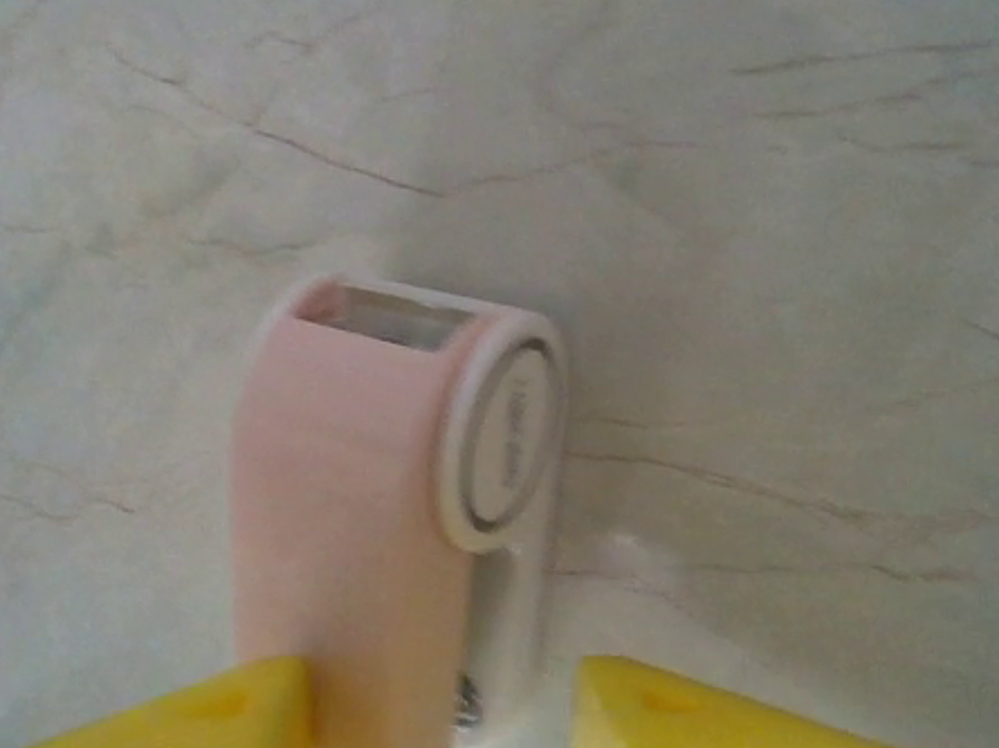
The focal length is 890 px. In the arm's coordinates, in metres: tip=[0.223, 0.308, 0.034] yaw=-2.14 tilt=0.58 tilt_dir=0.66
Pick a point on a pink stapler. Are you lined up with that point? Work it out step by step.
Pink stapler: pixel (385, 596)
Going straight down, the gripper lands at: (443, 704)
Offset right in the picture ≈ -0.001 m
Offset up in the picture ≈ 0.017 m
Picture right, in the arm's axes = (cos(yaw), sin(yaw)) = (cos(-2.14), sin(-2.14)) = (-0.539, -0.842)
Picture up, in the arm's axes = (-sin(yaw), cos(yaw)) = (0.842, -0.539)
Move = offset right × picture right + offset up × picture up = -0.001 × (-0.539, -0.842) + 0.017 × (0.842, -0.539) = (0.015, -0.008) m
Goal = tip + move = (0.223, 0.308) + (0.015, -0.008) = (0.238, 0.300) m
Length of the move = √(0.015² + (-0.008)²) = 0.017 m
Lined up (within 0.02 m)? 0.017 < 0.02, so yes
